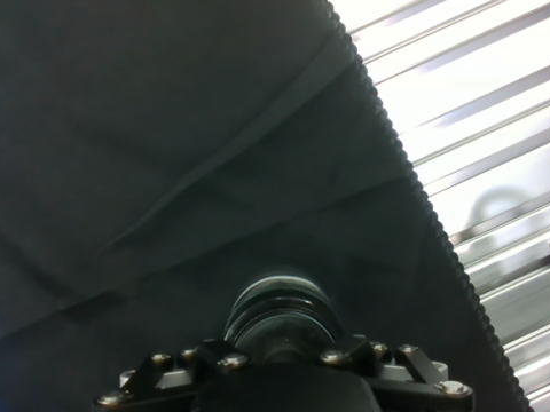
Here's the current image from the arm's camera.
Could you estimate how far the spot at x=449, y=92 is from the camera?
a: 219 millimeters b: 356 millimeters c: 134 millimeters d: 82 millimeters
b
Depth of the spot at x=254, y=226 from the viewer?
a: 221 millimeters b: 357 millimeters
b
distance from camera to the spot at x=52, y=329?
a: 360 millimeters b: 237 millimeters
a
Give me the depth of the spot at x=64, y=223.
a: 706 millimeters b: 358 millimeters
b
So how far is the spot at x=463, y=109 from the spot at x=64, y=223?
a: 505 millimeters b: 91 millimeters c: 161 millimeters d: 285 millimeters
d
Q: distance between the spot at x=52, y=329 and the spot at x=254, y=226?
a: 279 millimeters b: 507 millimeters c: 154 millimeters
c
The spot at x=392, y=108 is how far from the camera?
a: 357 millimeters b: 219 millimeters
a
